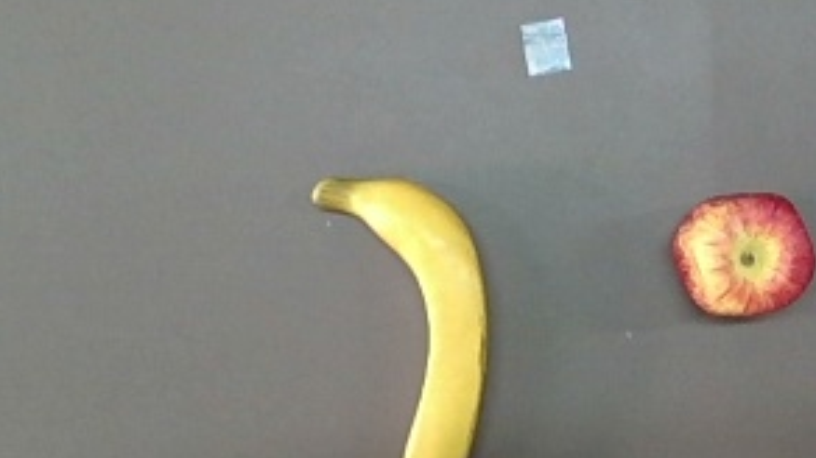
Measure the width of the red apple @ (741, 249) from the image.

Roughly 70 millimeters.

